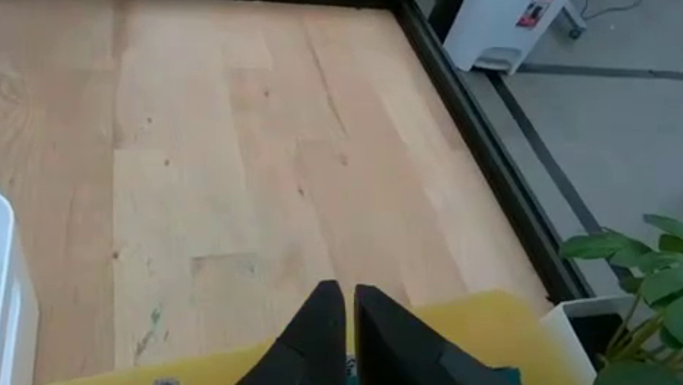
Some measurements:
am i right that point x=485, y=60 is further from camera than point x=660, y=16 no
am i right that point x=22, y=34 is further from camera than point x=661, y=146 no
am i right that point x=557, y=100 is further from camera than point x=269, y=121 yes
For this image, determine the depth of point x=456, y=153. 0.44 m
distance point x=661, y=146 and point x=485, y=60 0.86 m
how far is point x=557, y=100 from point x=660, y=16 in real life 1.48 m
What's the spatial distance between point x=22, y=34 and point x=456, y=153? 0.39 m
